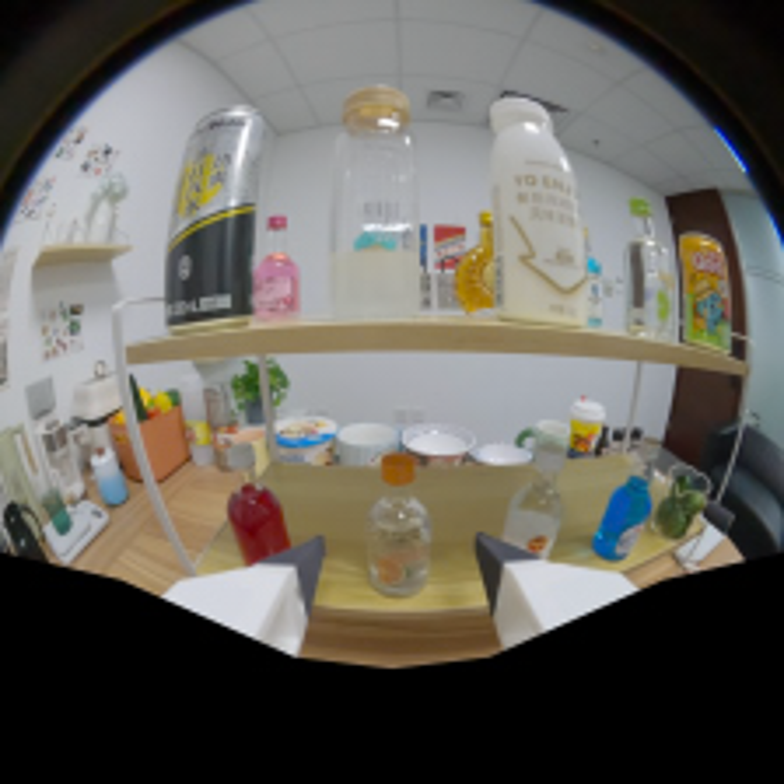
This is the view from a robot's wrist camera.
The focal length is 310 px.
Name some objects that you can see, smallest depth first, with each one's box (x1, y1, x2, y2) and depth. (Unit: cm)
black and silver can: [164, 105, 266, 332]; 11.5 cm
white milk bottle: [490, 98, 588, 326]; 11.7 cm
clear glass bottle: [332, 84, 420, 318]; 11.9 cm
clear bottle with orange cap: [368, 452, 430, 598]; 15.4 cm
blue bottle: [592, 476, 651, 560]; 15.7 cm
clear glass bottle: [504, 420, 570, 560]; 16.0 cm
red liquid bottle: [228, 444, 290, 567]; 16.4 cm
clear glass bottle: [584, 228, 602, 329]; 21.1 cm
yellow glass bottle: [455, 210, 494, 315]; 22.9 cm
pink bottle: [252, 217, 301, 322]; 23.0 cm
white bowl: [472, 444, 532, 466]; 67.2 cm

